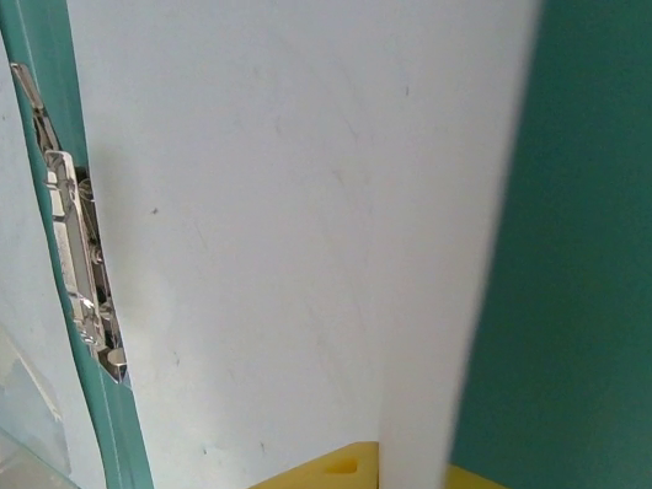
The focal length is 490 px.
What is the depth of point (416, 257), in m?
0.118
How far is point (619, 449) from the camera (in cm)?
10.6
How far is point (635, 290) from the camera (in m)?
0.094
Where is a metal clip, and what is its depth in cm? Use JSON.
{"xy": [74, 216], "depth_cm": 16.3}
